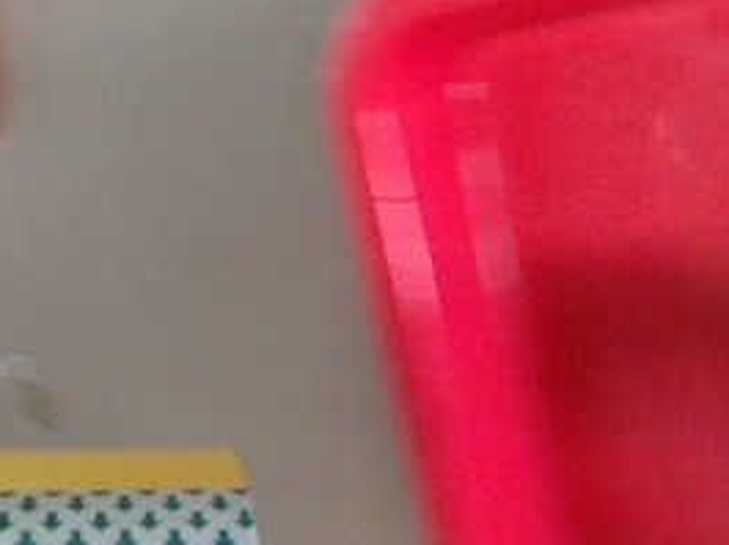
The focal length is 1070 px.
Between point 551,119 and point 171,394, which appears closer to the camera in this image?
point 551,119

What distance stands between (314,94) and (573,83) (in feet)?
0.27

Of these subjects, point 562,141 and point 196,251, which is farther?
point 196,251

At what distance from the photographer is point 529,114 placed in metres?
0.29

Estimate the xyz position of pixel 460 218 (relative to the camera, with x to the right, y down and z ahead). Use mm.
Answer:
(25, -14, 302)

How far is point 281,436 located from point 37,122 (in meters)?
0.16

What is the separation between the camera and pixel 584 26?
273 mm

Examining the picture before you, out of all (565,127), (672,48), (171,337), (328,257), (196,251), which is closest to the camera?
(672,48)

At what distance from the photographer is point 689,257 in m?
0.28

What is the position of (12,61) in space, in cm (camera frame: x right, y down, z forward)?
(-13.9, -8.4, 41.5)

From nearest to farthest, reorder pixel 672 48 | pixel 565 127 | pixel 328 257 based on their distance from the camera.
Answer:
pixel 672 48 → pixel 565 127 → pixel 328 257

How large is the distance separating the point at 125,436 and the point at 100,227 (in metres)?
0.10

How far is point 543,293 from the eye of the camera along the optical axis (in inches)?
11.98

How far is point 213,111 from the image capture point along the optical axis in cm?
35.8

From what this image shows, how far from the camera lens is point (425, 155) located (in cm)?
29.2

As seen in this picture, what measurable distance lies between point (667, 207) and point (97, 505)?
178mm

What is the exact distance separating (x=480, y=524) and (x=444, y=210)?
9.3cm

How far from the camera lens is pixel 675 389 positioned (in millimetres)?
291

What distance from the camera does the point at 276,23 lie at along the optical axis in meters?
0.33

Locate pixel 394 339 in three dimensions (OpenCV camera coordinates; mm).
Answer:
(8, 19, 302)

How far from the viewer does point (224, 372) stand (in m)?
0.40

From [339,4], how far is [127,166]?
11.9cm

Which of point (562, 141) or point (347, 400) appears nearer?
point (562, 141)
